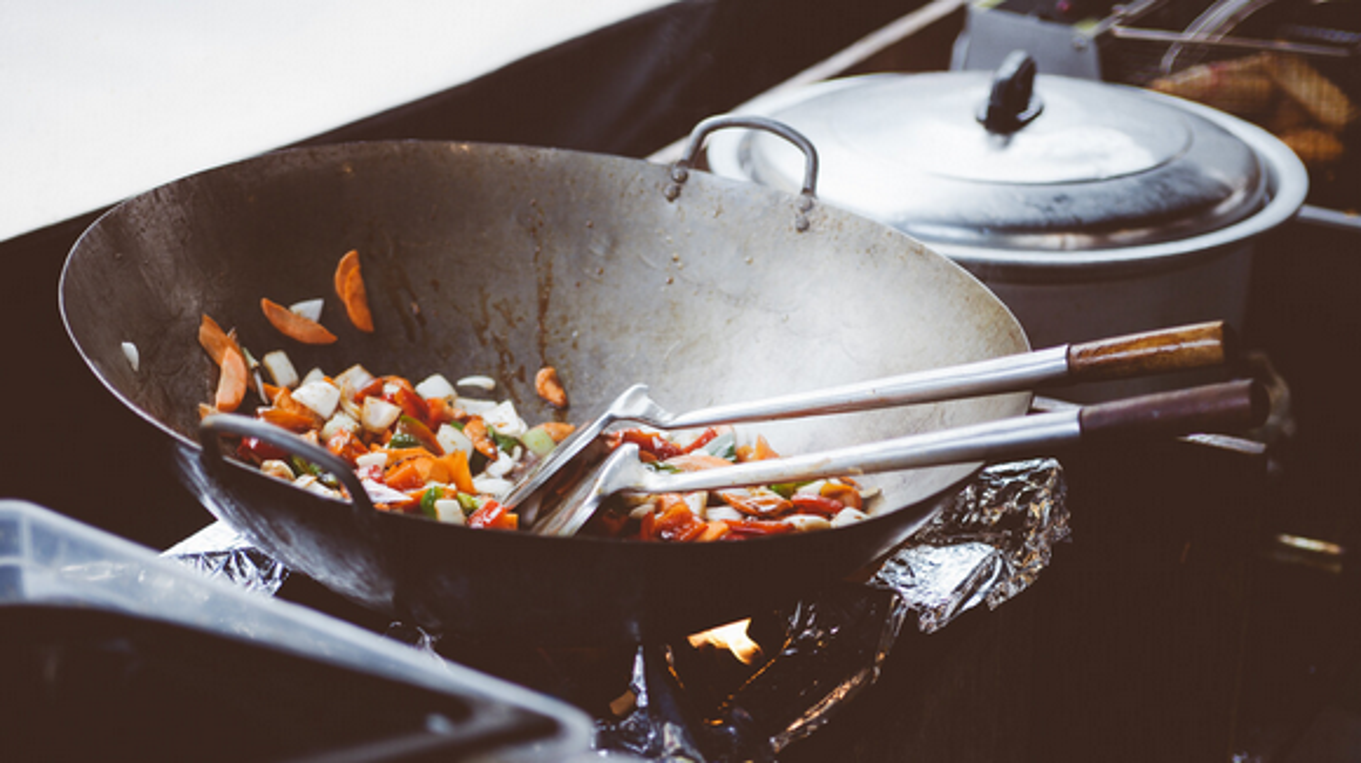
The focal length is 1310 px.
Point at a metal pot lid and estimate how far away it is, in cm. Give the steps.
Location: (1010, 160)
Edge pixels: (714, 146), (1263, 179)
Size in pixels = √((1263 − 714)² + (179 − 146)²) = 550 px
Real size ≈ 36.4 cm
Depth = focal length × real size / size in pixels = 1310 × 36.4 / 550 = 86.7 cm
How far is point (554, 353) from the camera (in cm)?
81.9
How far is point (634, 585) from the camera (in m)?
0.513
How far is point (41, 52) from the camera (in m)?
0.676
